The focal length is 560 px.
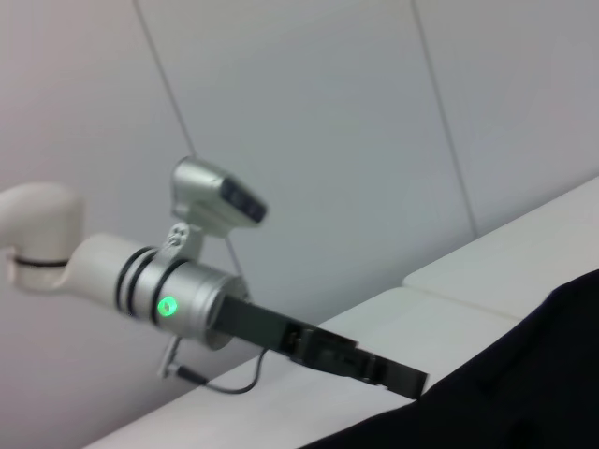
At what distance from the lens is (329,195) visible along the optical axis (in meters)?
0.870

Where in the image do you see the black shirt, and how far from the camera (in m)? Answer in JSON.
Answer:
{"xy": [533, 383], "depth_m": 0.505}

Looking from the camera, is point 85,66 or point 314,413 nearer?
point 314,413

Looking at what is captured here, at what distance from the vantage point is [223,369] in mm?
849

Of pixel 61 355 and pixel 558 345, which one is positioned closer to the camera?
pixel 558 345

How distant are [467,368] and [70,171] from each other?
0.540 m

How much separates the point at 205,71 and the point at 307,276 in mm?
337

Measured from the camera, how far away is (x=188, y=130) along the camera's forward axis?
784mm

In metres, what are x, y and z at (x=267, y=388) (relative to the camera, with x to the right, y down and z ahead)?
(-0.046, 0.197, 0.689)

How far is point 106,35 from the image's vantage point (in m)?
0.730

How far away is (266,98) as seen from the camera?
0.813m

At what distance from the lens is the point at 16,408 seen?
75.2 centimetres

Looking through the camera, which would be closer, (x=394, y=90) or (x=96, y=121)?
(x=96, y=121)

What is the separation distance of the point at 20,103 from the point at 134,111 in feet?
0.443

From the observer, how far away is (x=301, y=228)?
863mm

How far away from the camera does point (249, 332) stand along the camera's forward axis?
1.395 feet

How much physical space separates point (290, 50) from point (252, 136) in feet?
0.436

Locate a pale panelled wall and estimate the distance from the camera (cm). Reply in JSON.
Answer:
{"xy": [328, 112], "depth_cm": 84.8}

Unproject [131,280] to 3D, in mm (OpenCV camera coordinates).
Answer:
(-137, 43, 450)
